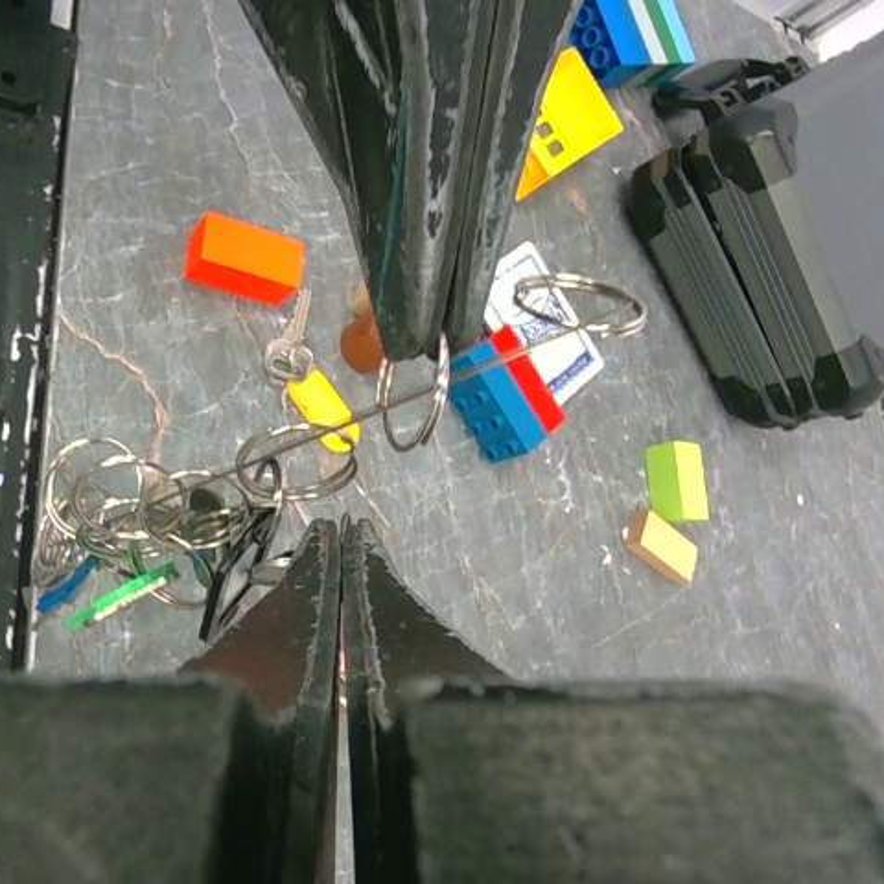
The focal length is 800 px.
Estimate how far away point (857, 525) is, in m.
0.641
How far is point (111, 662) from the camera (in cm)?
32.7
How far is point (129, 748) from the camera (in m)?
0.032
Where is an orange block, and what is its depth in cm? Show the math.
Position in the image: (244, 258)
Edge pixels: (190, 241), (301, 279)
Apparent size = sqrt((301 - 190)**2 + (279 - 241)**2) = 117 px
Physical size ~ 5.5 cm
Depth = focal length * physical size / apparent size = 800 * 5.5 / 117 = 37.6 cm
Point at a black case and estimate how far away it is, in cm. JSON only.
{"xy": [813, 216], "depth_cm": 49.0}
